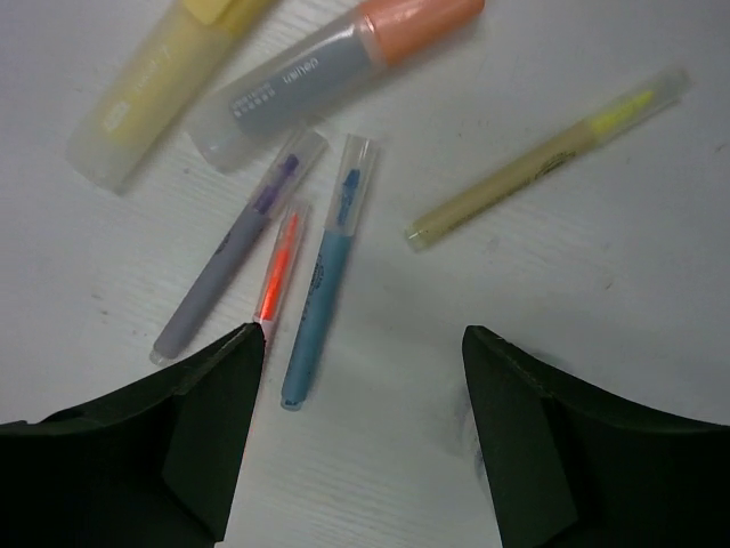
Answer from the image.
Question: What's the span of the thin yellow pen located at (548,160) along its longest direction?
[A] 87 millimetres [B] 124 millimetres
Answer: B

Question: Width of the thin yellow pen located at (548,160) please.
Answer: 11 millimetres

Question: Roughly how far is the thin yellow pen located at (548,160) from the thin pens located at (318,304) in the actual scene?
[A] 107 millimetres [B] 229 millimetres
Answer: A

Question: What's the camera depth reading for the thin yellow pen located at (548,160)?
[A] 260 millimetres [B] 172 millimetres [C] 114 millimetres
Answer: B

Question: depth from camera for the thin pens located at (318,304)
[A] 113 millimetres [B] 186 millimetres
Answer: B

